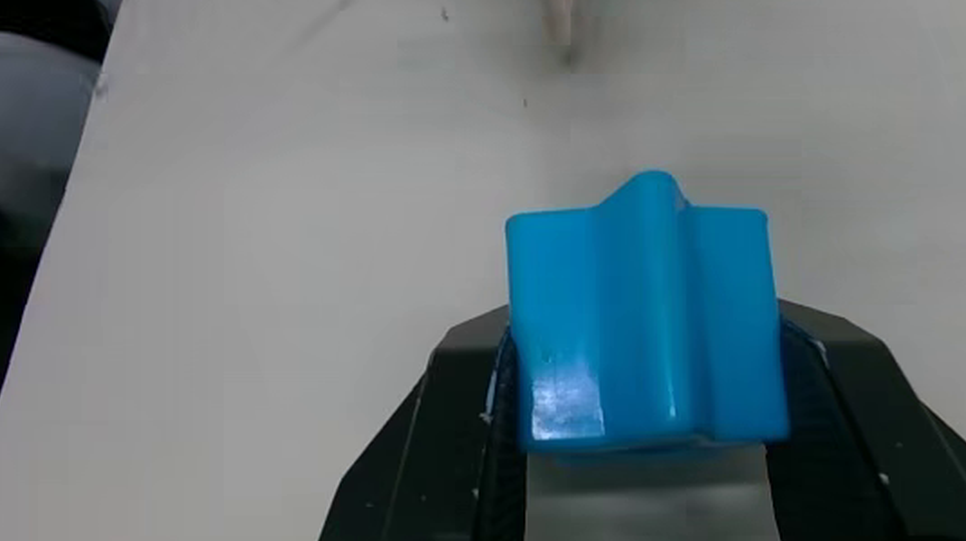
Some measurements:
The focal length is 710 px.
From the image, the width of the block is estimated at 31 mm.
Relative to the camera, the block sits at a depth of 74 mm.
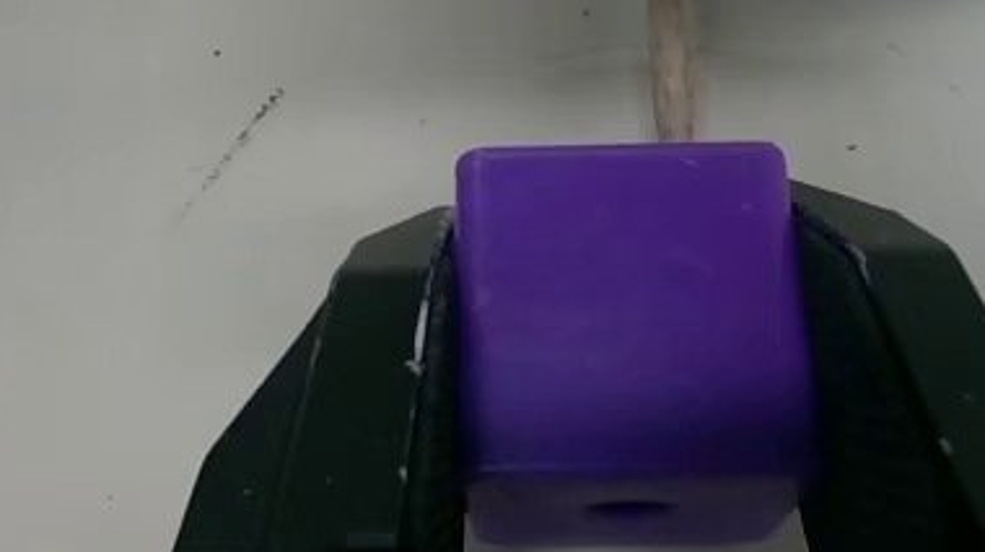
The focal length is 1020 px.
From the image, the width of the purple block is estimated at 27 mm.
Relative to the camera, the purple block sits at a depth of 78 mm.
